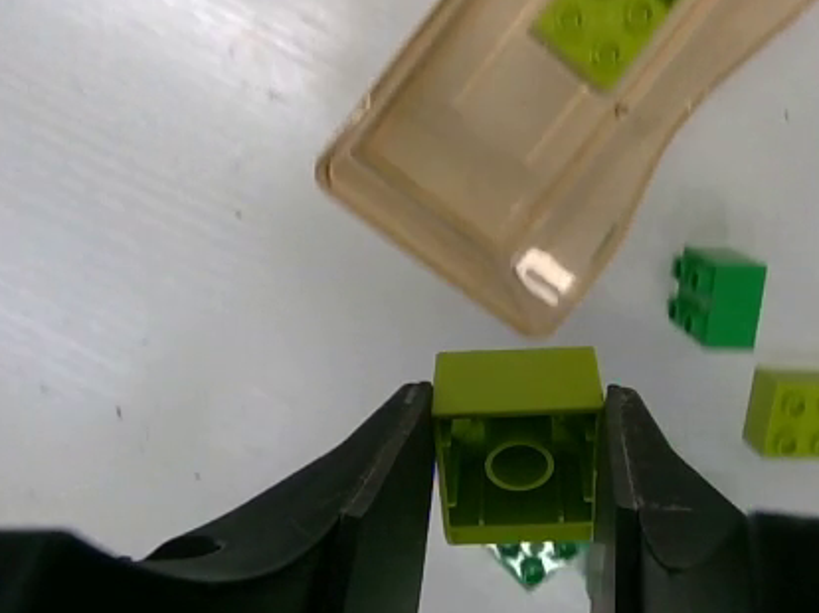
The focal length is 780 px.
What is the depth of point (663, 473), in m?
0.10
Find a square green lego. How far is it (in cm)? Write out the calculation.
Location: (717, 303)
Edge pixels: (676, 293), (761, 302)
Span in pixels = √((761 − 676)² + (302 − 293)²) = 85 px
Real span ≈ 3.2 cm
Depth = focal length × real span / span in pixels = 780 × 3.2 / 85 = 29.4 cm
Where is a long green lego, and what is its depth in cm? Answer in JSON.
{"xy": [602, 16], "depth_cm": 24.1}
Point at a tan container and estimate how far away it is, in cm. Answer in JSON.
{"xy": [493, 161], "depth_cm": 27.2}
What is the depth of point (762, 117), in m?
0.28
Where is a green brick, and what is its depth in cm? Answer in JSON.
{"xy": [806, 414], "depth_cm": 30.2}
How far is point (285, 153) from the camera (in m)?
0.26
